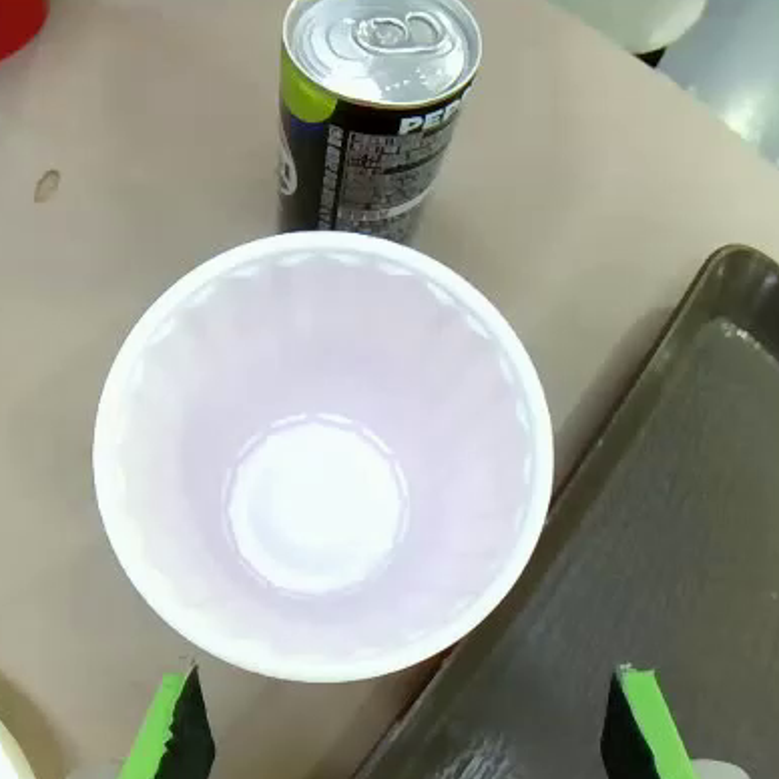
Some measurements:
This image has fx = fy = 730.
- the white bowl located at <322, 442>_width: 9.6 cm.
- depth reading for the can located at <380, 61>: 15.7 cm.
